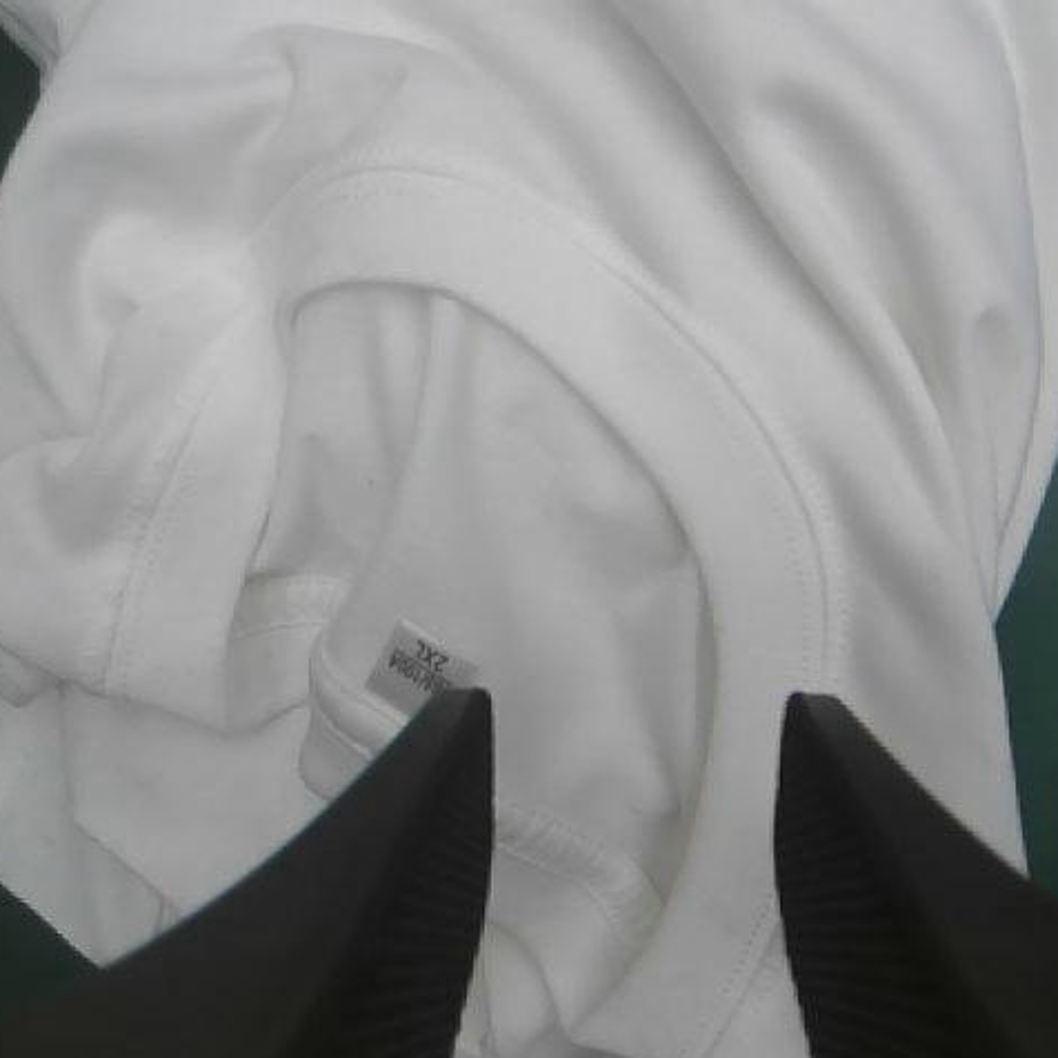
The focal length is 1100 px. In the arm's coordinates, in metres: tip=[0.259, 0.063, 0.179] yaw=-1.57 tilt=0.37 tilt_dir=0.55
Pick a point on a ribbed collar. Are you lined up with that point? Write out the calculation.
Ribbed collar: pixel (783, 487)
Where the gripper would land: (726, 622)
Gap right in the picture ~ 0.012 m
Gap up in the picture ~ 0.030 m
Picture right, in the arm's axes = (cos(yaw), sin(yaw)) = (cos(-1.57), sin(-1.57)) = (0.001, -1.000)
Picture up, in the arm's axes = (-sin(yaw), cos(yaw)) = (1.000, 0.001)
Move = gap right * picture right + gap up * picture up = 0.012 * (0.001, -1.000) + 0.030 * (1.000, 0.001) = (0.030, -0.012) m
New position = tip + move = (0.259, 0.063) + (0.030, -0.012) = (0.289, 0.051) m
Length of the move = sqrt(0.030**2 + (-0.012)**2) = 0.032 m
Lined up (within 0.02 m)? 0.032 >= 0.02, so no
